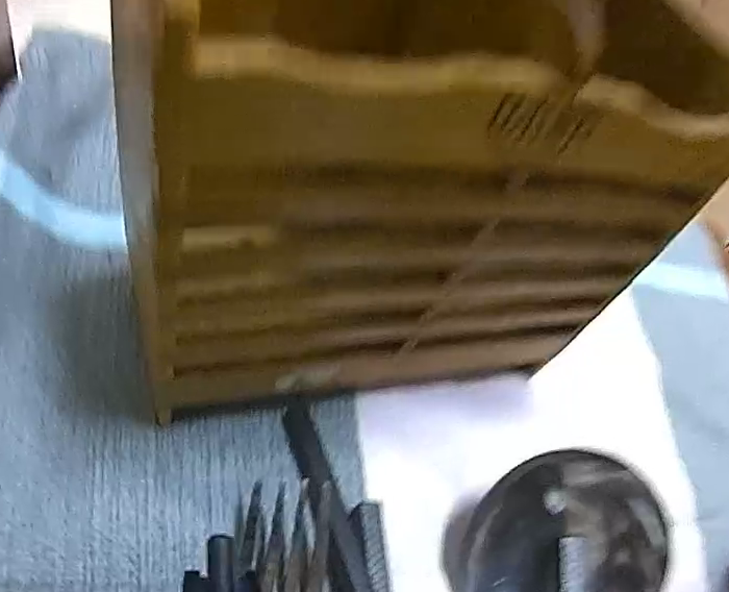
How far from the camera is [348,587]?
145 mm

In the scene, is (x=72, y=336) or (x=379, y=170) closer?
(x=379, y=170)

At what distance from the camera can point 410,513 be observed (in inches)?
6.50

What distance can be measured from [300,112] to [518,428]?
0.137 m

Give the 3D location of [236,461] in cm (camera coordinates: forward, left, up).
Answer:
(15.9, 3.3, -4.3)

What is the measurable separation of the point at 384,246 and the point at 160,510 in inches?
3.34

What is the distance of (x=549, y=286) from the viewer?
0.154 meters

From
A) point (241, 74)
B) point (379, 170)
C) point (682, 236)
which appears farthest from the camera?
point (682, 236)

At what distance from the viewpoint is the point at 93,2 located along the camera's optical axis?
101.7 cm

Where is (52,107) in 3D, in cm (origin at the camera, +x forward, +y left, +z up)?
(21.8, 11.4, 7.8)

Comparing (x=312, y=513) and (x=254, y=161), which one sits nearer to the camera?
(x=254, y=161)

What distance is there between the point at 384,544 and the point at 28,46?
0.798ft

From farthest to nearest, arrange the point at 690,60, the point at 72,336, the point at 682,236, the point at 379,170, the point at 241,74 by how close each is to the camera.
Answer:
the point at 682,236, the point at 72,336, the point at 690,60, the point at 379,170, the point at 241,74

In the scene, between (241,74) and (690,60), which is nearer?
(241,74)

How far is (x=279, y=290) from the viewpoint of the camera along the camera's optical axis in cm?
12.1

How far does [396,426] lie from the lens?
7.08 inches

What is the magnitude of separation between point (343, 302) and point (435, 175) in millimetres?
39

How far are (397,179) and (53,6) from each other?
3.782ft

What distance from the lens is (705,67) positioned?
131 mm

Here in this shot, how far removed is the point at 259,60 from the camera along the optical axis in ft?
0.250

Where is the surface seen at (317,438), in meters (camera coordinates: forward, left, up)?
(0.168, 0.012, -0.038)

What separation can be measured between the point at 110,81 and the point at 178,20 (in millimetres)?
206

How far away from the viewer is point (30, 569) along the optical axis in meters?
0.124
